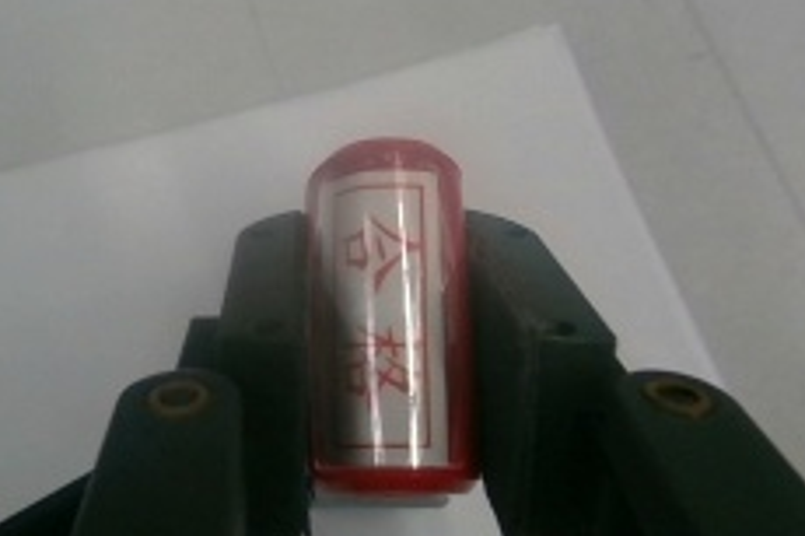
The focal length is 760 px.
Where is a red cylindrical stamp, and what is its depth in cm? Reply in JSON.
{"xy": [383, 208], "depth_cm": 9.5}
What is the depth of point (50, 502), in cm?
6.9
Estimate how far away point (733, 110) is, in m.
0.156
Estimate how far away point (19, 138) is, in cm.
14.8
